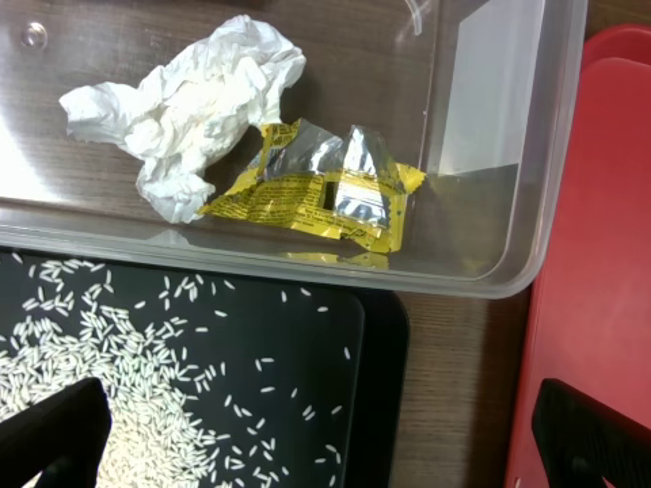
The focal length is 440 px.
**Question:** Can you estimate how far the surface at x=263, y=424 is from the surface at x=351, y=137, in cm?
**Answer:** 15.4 cm

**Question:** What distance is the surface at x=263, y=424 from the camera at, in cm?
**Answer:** 23.0 cm

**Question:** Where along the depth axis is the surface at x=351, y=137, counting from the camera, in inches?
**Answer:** 6.8 in

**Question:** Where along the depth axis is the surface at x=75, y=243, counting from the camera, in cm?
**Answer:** 12.6 cm

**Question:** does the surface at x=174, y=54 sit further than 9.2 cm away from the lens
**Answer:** Yes

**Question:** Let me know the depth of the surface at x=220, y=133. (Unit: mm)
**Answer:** 191 mm

